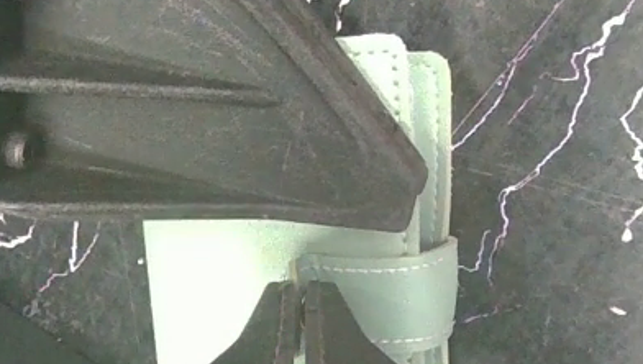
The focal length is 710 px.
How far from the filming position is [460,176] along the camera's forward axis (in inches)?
6.56

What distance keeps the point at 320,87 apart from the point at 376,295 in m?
0.051

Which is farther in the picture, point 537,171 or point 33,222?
point 33,222

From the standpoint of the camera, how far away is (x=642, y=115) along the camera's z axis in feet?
0.490

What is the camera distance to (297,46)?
0.121 meters

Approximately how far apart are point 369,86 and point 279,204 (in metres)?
0.029

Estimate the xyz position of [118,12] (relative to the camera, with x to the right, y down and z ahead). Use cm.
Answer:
(-3.4, -2.8, 11.9)

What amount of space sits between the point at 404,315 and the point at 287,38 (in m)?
0.067

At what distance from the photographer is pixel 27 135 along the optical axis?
124mm

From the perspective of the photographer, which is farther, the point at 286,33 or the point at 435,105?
the point at 435,105

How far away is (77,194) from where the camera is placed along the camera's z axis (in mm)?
125

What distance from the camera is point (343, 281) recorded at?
15.4 cm

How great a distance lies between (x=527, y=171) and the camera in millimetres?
161

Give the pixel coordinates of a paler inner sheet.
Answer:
(209, 281)

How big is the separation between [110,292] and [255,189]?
101 mm

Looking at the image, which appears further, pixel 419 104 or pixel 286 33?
pixel 419 104

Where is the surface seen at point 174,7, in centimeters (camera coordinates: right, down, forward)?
(-2.4, -2.9, 11.8)

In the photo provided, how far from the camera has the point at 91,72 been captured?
0.387 ft
